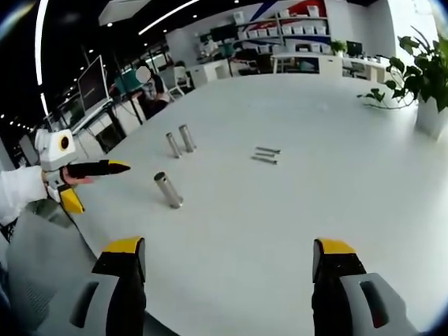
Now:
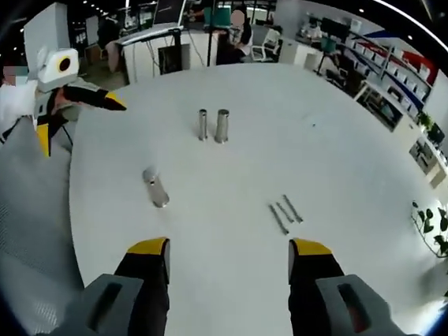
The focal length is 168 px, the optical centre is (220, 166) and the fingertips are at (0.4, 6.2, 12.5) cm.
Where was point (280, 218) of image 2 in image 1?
[264, 158]
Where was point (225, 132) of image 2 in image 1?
[191, 142]
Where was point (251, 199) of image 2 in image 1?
[238, 162]
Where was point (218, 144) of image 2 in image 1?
[191, 153]
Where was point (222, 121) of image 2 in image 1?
[185, 133]
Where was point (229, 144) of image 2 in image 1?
[199, 148]
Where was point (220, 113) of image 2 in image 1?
[181, 129]
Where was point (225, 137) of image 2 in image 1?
[194, 145]
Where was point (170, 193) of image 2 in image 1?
[181, 194]
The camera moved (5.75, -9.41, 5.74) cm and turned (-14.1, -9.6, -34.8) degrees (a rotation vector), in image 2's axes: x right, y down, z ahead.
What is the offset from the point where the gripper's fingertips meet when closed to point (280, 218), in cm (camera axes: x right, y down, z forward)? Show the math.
In image 1: (264, 158)
Lens distortion: small
With the camera's turn undone = (264, 158) rotated by (14.1, 9.6, 34.8) degrees = (305, 154)
Shift in y = 154 - 218 = -64 px
Pixels from centre = 154 - 166 = -12 px
Depth = (focal length × move down - pixels from centre × move ahead) / shift = (168 × (-9.41) - (-12) × 5.74) / (-64) = (-1580.88 - (-68.88)) / (-64) = -1512 / (-64) = 23.6 cm
Right of the camera ≈ 9.1 cm
Down from the camera ≈ 7.8 cm
Offset = (right, down, depth) - fingertips = (9.1, 7.8, 23.6) - (0.4, 6.2, 12.5) = (8.7, 1.6, 11.1) cm
If I closed now, would that point be between the fingertips? no
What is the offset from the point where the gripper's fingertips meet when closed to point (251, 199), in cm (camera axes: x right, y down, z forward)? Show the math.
In image 1: (238, 162)
Lens distortion: small
With the camera's turn undone = (238, 162) rotated by (14.1, 9.6, 34.8) degrees = (278, 142)
Shift in y = 142 - 199 = -57 px
Pixels from centre = 142 - 166 = -24 px
Depth = (focal length × move down - pixels from centre × move ahead) / shift = (168 × (-9.41) - (-24) × 5.74) / (-57) = (-1580.88 - (-137.76)) / (-57) = -1443.12 / (-57) = 25.3 cm
Right of the camera = (x - centre x) × depth / focal length = (251 - 220) × 25.3 / 168 = 4.7 cm
Down from the camera = (y - centre y) × depth / focal length = (199 - 166) × 25.3 / 168 = 5.0 cm
Offset = (right, down, depth) - fingertips = (4.7, 5.0, 25.3) - (0.4, 6.2, 12.5) = (4.3, -1.2, 12.8) cm
If I closed now, would that point be between the fingertips? no
